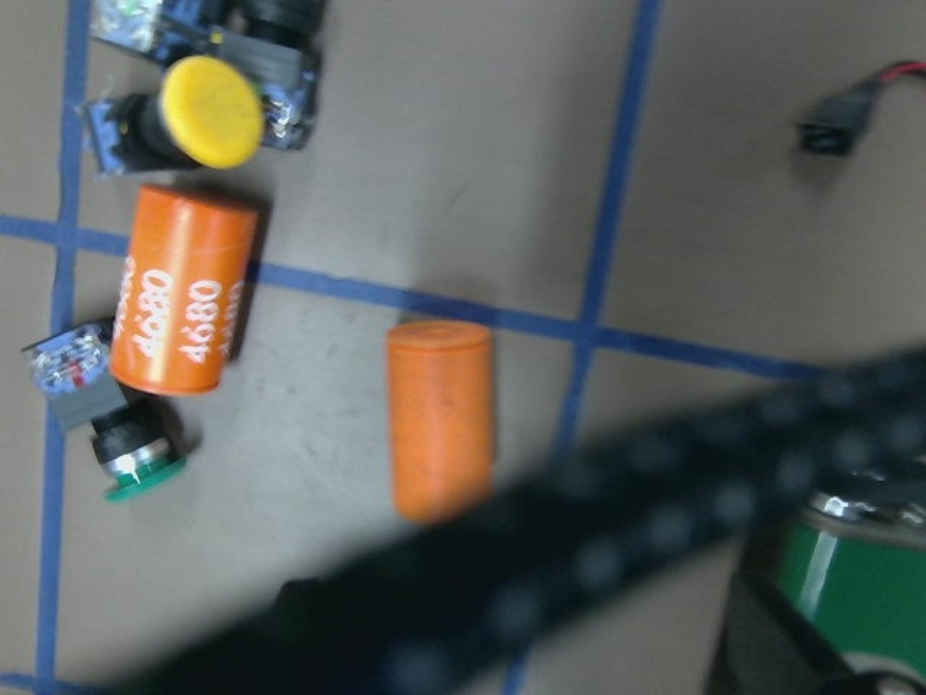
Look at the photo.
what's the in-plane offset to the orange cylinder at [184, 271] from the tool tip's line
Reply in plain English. Aligning the claw with the orange cylinder at [184, 271] in the gripper's frame takes 12.6 cm to the left and 7.6 cm up.
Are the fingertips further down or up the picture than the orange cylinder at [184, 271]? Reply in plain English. The fingertips are further down in the picture.
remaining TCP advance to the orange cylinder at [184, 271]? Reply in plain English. Looking down the gripper's axis, the fingertips are behind the orange cylinder at [184, 271] by 11.5 cm.
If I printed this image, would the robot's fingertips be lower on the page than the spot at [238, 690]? No.
